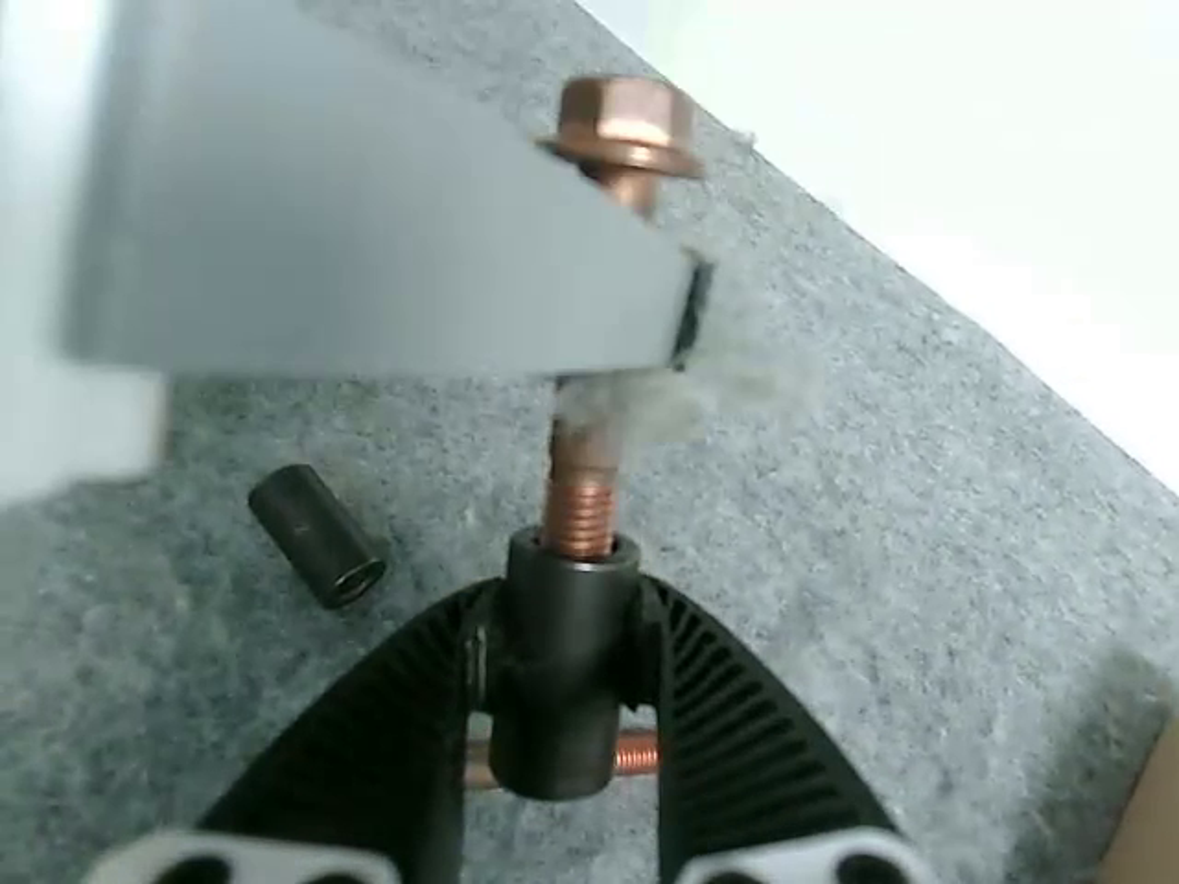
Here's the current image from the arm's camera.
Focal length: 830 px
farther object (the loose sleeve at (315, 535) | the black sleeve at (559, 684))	loose sleeve
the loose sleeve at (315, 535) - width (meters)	0.018
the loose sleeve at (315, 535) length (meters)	0.038
